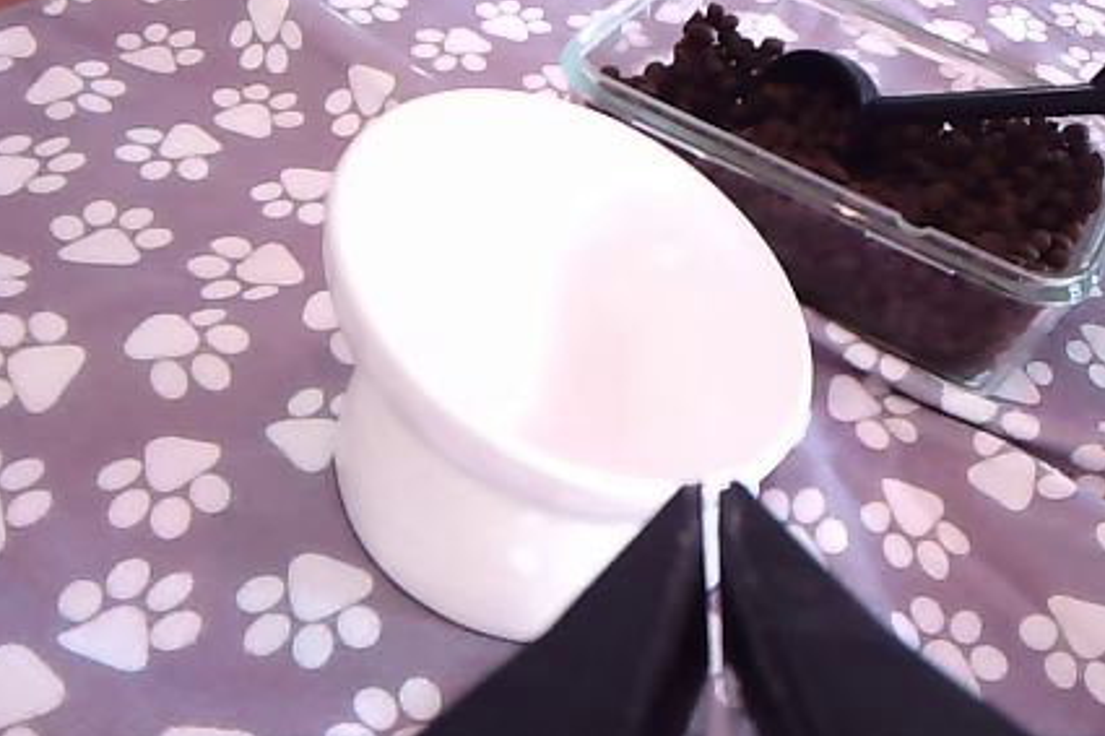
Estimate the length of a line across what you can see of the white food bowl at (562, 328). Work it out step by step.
True size ≈ 13.2 cm
Edges: (333, 463), (721, 193)
Size in the image = √((721 - 333)² + (463 - 193)²) = 473 px
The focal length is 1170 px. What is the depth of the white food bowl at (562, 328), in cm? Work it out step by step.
Distance = focal length · true size / size in the image = 1170 · 13.2 / 473 = 32.7 cm
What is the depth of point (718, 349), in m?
0.326
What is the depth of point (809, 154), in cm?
40.0
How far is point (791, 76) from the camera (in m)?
0.438
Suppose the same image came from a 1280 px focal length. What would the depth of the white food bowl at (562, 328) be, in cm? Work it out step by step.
Distance = focal length · true size / size in the image = 1280 · 13.2 / 473 = 35.7 cm
